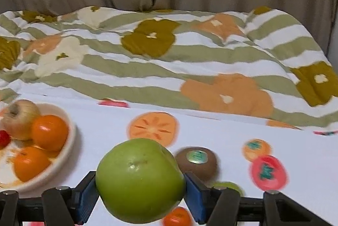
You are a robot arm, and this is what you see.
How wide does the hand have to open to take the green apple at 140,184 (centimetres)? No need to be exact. about 4 cm
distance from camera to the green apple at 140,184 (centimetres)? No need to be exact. about 11 cm
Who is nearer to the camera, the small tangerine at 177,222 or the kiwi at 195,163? the small tangerine
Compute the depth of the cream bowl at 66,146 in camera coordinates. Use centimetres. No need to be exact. about 35 cm
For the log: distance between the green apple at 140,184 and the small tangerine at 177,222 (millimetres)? about 172 mm
